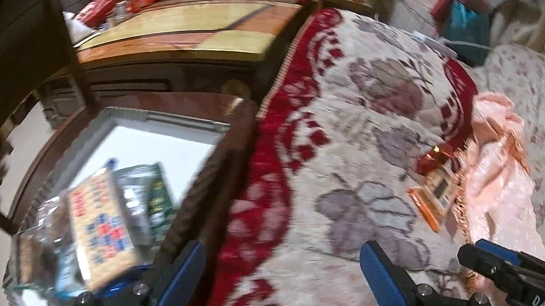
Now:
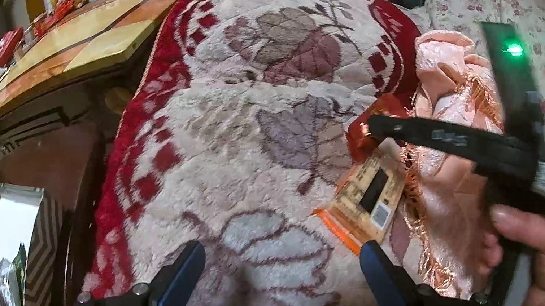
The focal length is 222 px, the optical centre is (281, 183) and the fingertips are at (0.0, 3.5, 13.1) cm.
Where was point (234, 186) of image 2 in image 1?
[364, 166]
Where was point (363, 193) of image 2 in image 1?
[435, 187]
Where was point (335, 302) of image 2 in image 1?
[421, 241]
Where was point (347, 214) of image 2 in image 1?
[427, 195]
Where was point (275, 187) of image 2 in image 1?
[386, 173]
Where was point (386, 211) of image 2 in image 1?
[446, 202]
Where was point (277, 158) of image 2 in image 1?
[386, 158]
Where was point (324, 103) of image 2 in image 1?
[412, 133]
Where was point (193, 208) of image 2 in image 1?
[339, 171]
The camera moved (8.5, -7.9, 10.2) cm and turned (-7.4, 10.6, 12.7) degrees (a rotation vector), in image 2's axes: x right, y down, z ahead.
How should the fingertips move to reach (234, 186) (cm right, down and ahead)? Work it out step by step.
In image 1: (364, 166)
Lens distortion: too large to triangulate
Depth ~ 18.5 cm
Right of the camera = (x - centre x) * depth / focal length = (234 - 281) * 18.5 / 222 = -3.9 cm
Down from the camera = (y - centre y) * depth / focal length = (186 - 183) * 18.5 / 222 = 0.2 cm
From the fingertips = (right, down, depth) - fingertips = (-3.9, 0.2, 18.5) - (0.0, 3.5, 13.1) = (-3.9, -3.3, 5.4) cm
If I closed now, would that point be between the fingertips? no
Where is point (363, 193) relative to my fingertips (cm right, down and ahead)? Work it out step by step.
In image 1: (435, 187)
Lens distortion: too large to triangulate
Depth ~ 18.4 cm
Right of the camera ~ 7.1 cm
Down from the camera ~ 0.9 cm
From the fingertips = (right, down, depth) - fingertips = (7.1, 0.9, 18.4) - (0.0, 3.5, 13.1) = (7.1, -2.6, 5.3) cm
If I closed now, would that point be between the fingertips? no
